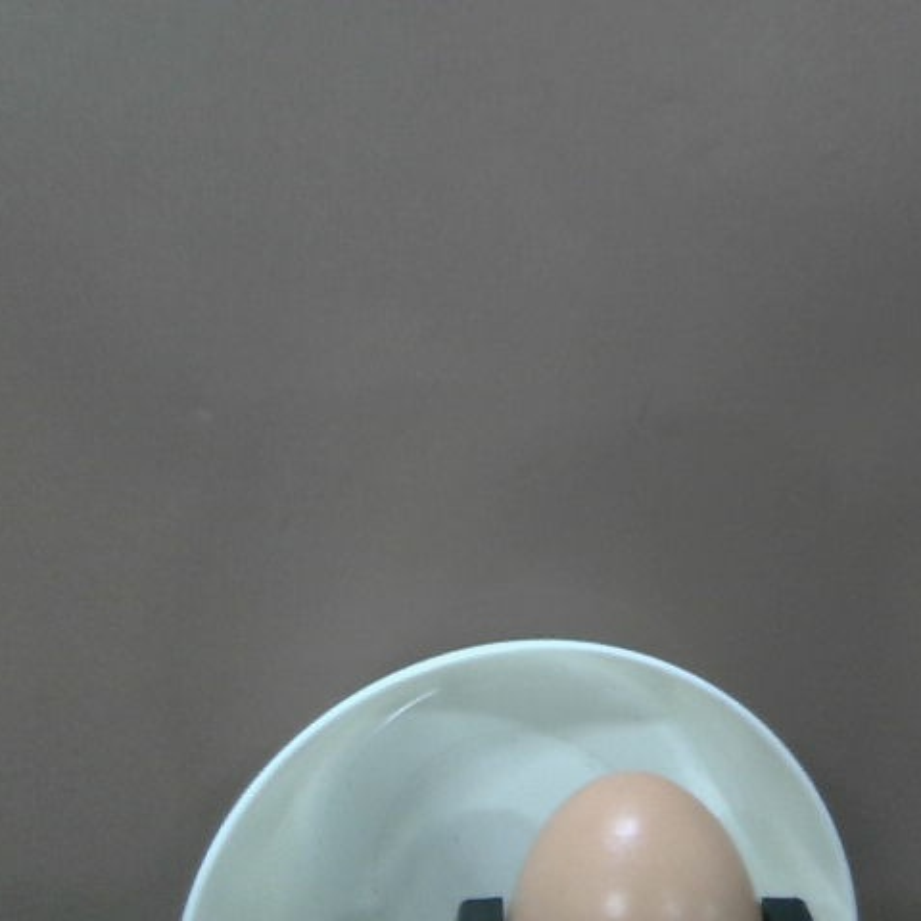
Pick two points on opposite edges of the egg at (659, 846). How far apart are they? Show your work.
True size ≈ 3.5 cm
Opposite edges: (534, 846), (733, 846)
Size in pixels = 733 - 534 = 199 px
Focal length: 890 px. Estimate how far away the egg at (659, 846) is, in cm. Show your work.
Depth = focal length × true size / size in pixels = 890 × 3.5 / 199 = 15.7 cm
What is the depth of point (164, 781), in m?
0.182
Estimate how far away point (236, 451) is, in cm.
18.2
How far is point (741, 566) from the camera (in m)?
0.199
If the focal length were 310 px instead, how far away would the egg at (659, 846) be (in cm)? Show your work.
Depth = focal length × true size / size in pixels = 310 × 3.5 / 199 = 5.5 cm
